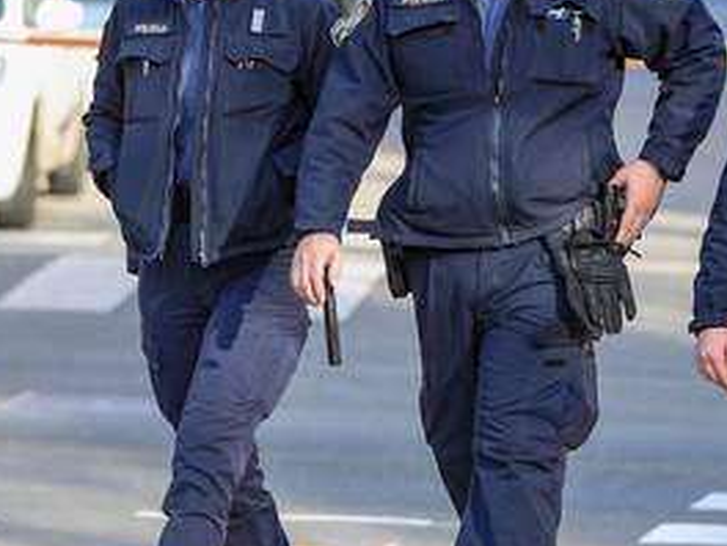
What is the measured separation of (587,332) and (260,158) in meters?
0.85

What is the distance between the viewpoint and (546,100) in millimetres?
8832

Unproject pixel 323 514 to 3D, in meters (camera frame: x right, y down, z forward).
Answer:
(-0.13, 0.76, 13.46)

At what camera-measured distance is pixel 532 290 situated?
8789 millimetres

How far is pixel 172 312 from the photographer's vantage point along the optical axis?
30.1 ft

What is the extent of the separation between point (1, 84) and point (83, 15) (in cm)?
179

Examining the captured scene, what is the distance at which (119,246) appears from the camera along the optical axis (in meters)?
21.8

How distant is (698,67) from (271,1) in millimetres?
931

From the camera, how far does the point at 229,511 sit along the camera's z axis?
362 inches

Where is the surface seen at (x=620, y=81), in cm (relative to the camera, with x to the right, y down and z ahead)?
(55, -41, 914)

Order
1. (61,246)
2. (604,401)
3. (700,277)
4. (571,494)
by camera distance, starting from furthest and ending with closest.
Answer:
1. (61,246)
2. (604,401)
3. (571,494)
4. (700,277)

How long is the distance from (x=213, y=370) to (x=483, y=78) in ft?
2.81

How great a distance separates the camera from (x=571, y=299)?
345 inches

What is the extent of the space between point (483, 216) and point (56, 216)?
15065 millimetres

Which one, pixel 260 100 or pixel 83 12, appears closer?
pixel 260 100

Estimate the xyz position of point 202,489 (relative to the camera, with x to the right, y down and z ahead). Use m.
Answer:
(-0.34, 0.45, 8.96)

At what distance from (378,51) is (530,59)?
33cm

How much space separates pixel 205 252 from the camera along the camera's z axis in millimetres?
9043

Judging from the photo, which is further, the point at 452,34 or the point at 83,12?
the point at 83,12

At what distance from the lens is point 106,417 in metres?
15.9

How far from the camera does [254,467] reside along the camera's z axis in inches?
365

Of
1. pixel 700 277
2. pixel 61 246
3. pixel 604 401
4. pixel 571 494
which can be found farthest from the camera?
pixel 61 246

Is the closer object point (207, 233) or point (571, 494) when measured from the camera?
point (207, 233)
